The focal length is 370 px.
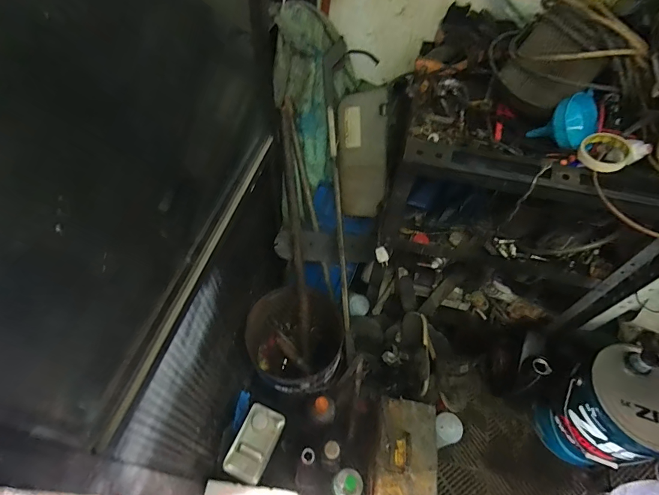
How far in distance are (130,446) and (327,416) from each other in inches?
25.24

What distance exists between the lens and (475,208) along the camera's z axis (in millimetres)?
1027

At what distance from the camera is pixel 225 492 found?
3.226ft

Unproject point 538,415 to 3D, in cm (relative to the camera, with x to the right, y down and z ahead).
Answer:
(70.7, 56.7, 123.9)

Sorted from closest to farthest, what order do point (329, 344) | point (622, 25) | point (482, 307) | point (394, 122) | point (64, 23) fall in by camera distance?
point (64, 23) < point (622, 25) < point (394, 122) < point (329, 344) < point (482, 307)

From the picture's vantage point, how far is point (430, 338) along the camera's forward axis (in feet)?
3.940

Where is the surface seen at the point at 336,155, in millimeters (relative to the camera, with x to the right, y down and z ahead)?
(19, -256, 1026)

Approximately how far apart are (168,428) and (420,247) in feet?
2.516

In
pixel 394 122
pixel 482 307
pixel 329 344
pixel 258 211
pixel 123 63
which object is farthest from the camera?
pixel 482 307

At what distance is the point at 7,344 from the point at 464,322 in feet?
4.086

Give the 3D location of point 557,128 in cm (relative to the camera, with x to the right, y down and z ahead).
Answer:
(46.1, -24.1, 74.2)

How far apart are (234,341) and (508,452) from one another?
3.203ft

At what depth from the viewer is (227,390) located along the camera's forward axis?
1.051 metres

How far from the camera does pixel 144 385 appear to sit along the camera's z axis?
0.583m

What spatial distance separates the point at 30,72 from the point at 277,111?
2.109 ft

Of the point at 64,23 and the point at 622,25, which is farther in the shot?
the point at 622,25

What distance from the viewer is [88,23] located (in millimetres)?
377

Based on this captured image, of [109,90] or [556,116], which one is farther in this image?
[556,116]

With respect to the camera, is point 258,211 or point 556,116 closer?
point 556,116

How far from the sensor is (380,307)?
128.7cm

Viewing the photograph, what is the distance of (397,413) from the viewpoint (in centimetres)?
106.0

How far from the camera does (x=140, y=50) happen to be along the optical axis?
0.462 meters

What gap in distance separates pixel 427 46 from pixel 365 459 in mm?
1192
